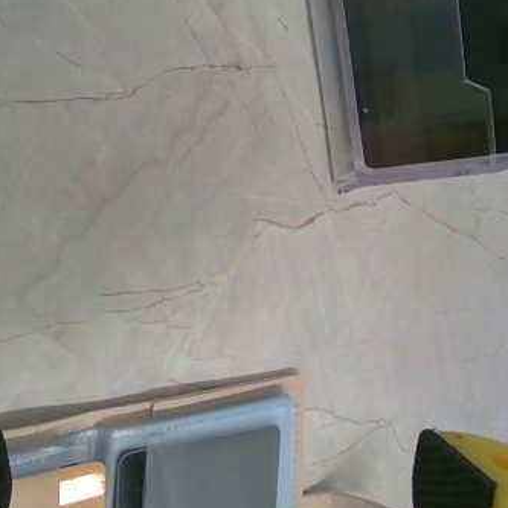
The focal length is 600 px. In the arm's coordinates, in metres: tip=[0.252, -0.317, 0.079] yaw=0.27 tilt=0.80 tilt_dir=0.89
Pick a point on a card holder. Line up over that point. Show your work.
Card holder: pixel (202, 479)
Where the gripper would land: (41, 384)
Offset right in the image ≈ 0.042 m
Offset up in the image ≈ -0.032 m
Image right, in the arm's axes = (cos(yaw), sin(yaw)) = (cos(0.27), sin(0.27)) = (0.964, 0.267)
Image up, in the arm's axes = (-sin(yaw), cos(yaw)) = (-0.267, 0.964)
Move = offset right × image right + offset up × image up = 0.042 × (0.964, 0.267) + (-0.032) × (-0.267, 0.964) = (0.049, -0.020) m
Target = tip + move = (0.252, -0.317) + (0.049, -0.020) = (0.301, -0.337) m
Distance to move = √(0.049² + (-0.020)²) = 0.053 m
Lined up to begin with (within 0.02 m)? 0.053 ≥ 0.02, so no
